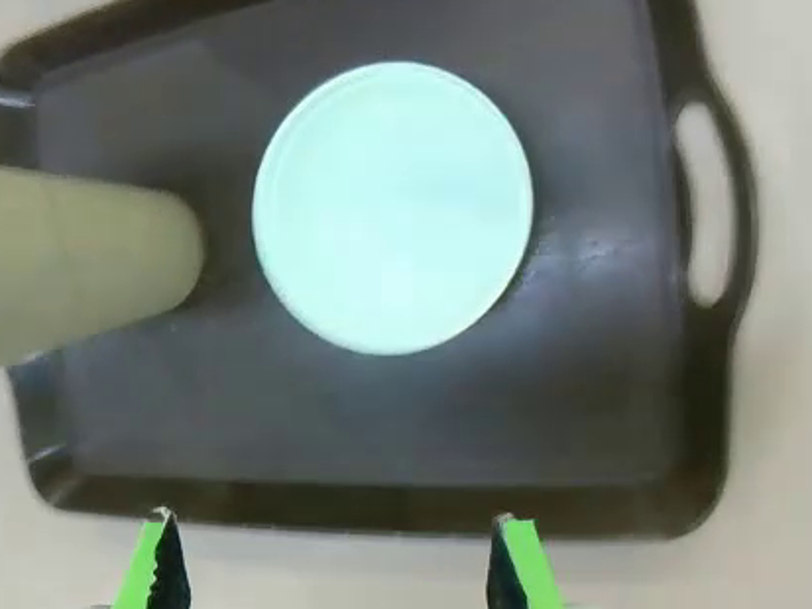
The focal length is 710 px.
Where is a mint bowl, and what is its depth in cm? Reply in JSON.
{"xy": [396, 207], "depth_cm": 31.9}
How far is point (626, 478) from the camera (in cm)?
31.1
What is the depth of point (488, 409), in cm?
33.1
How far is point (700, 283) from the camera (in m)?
0.28
